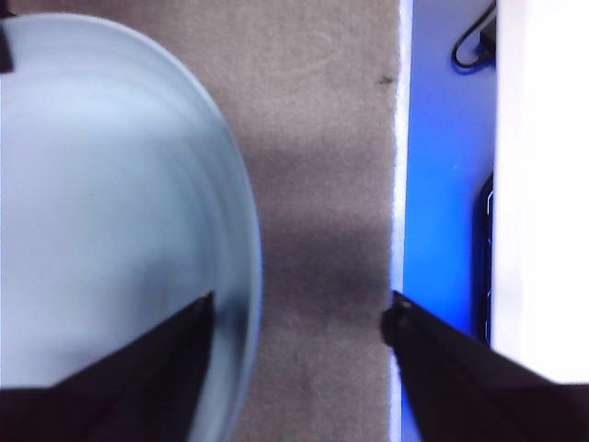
Out of the point at (352, 292) and the pale plate at (102, 212), which is closer in? Return JSON. Answer: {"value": "pale plate at (102, 212)"}
Camera-to-point at (439, 139) range? I need it in centimetres. Return JSON. Answer: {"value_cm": 95.5}
Out of the point at (240, 362) and the point at (289, 295), which one is the farther away? Return JSON. Answer: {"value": "point at (289, 295)"}
Give the 3D distance separating the point at (240, 362) and the pale plate at (102, 212). I need it in centimetres. Return JSON. Answer: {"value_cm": 8.1}
closer one? the point at (378, 354) / the point at (160, 24)
Return JSON. Answer: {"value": "point at (378, 354)"}
distance from camera to the point at (394, 272)? I need it in centimetres. Return JSON. Answer: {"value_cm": 24.1}
Not the pixel distance, the real one: how far is the point at (160, 24) from the point at (378, 354)? I need it in centimetres. Return JSON. Answer: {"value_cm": 27.8}
Estimate the real-world distance between the point at (439, 139) and the point at (289, 295). I need it in centimetres. Return JSON. Answer: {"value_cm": 79.8}
